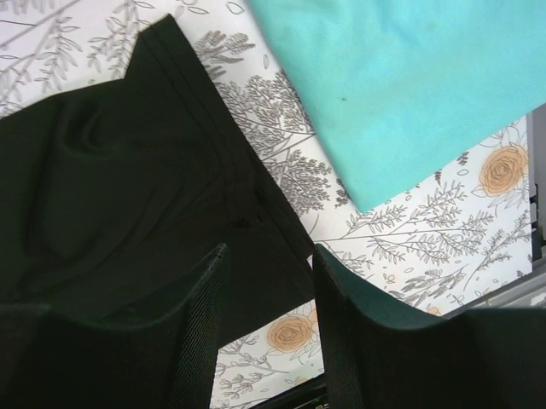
Of the teal shirt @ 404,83 and the black cloth @ 131,174, the fingertips are closer to the black cloth.
